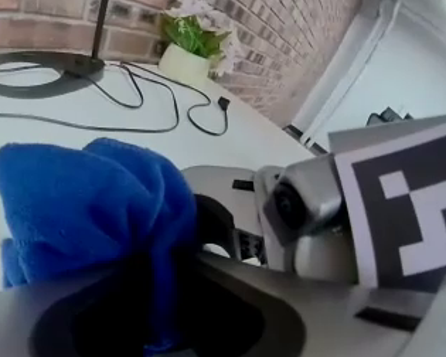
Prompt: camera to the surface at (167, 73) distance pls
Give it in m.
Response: 0.462

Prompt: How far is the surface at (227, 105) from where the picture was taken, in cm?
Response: 47.4

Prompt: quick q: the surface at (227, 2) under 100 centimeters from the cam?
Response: Yes

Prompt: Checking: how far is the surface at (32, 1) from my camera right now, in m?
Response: 0.172

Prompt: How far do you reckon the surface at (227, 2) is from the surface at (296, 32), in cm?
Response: 82.5

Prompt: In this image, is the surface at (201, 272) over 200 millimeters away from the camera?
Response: No

